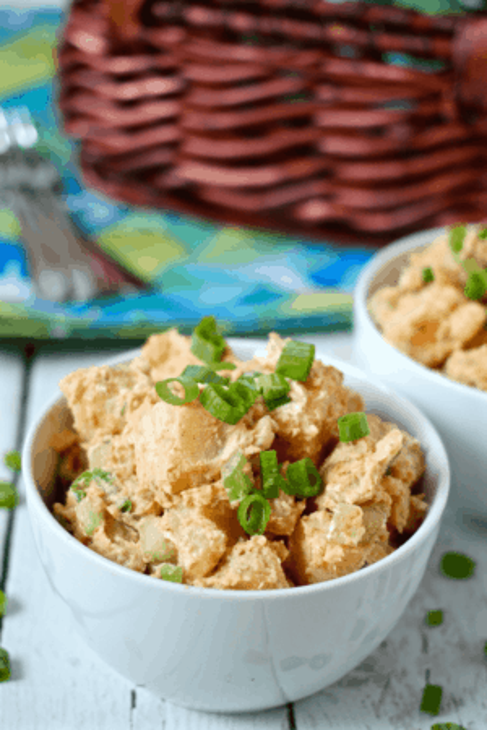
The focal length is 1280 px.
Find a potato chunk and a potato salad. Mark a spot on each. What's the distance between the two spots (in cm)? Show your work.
Potato chunk: pixel (192, 446), depth ≈ 36.4 cm
Potato salad: pixel (234, 466), depth ≈ 36.4 cm
Gap across the image ≈ 1.3 cm
Depth gap = 36.4 - 36.4 = 0.0 cm
Total distance = √(gap across the image² + depth gap²) = √(1.3² + 0.0²) = 1.3 cm
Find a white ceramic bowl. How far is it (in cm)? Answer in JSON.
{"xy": [234, 623], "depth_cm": 34.2}
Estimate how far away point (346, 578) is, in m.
0.35
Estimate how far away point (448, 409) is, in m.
0.42
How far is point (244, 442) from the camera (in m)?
0.37
